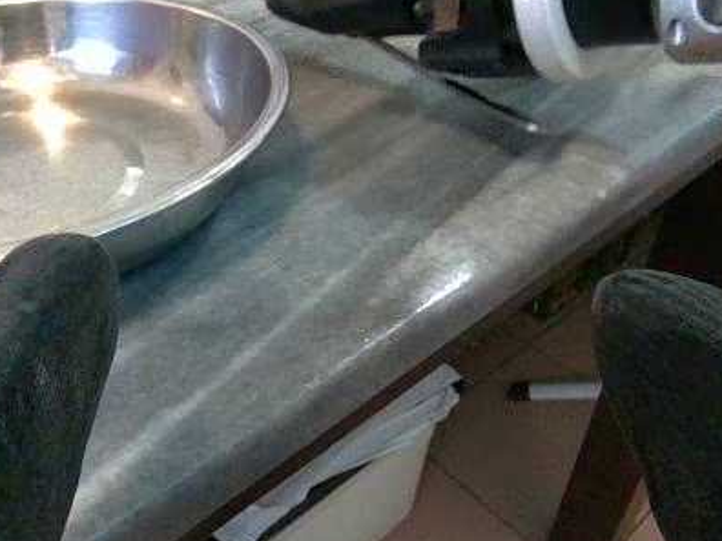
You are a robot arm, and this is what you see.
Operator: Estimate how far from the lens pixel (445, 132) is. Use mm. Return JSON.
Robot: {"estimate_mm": 247}
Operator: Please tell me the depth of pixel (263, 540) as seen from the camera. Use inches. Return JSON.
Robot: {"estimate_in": 26.5}
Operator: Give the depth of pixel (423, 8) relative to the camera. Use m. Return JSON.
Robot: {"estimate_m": 0.226}
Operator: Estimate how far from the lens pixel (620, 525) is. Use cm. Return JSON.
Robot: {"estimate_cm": 79.4}
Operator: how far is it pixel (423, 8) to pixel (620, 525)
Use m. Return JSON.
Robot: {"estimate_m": 0.708}
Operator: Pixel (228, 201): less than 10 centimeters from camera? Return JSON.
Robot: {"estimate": false}
